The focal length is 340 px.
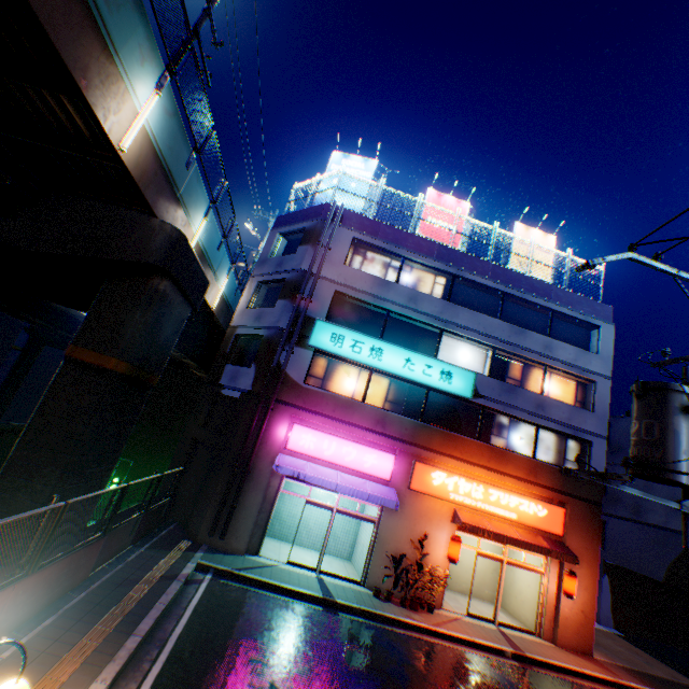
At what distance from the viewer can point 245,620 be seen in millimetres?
8977

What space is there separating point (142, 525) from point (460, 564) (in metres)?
14.5

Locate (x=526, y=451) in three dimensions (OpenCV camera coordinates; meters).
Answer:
(8.56, 5.02, 16.16)

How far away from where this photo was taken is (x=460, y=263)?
1756 centimetres

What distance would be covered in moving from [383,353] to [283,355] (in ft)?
14.6

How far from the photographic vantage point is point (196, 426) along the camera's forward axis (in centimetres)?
1559

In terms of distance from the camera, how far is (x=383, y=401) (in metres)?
15.7

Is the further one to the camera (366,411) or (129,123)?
(366,411)

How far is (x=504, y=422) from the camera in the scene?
16.4m

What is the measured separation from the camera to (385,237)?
56.6 feet

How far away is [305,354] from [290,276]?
398cm

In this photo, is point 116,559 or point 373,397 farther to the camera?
point 373,397

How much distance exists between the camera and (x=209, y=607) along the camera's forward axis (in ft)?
29.7

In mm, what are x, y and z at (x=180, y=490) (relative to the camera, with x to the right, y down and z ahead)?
(-7033, 6249, 14758)

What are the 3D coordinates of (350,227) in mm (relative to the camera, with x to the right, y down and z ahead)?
(294, -5796, 17094)

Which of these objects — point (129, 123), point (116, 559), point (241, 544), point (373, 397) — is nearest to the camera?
point (129, 123)

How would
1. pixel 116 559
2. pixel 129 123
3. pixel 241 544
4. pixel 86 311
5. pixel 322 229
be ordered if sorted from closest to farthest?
pixel 129 123
pixel 116 559
pixel 86 311
pixel 241 544
pixel 322 229

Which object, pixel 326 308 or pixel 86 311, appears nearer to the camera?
pixel 86 311

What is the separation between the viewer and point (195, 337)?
26.4 meters

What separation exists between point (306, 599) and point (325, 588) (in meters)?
1.07

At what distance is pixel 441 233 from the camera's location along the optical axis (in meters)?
20.0

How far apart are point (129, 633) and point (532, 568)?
15061 mm

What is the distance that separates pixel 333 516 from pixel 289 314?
8.64 meters
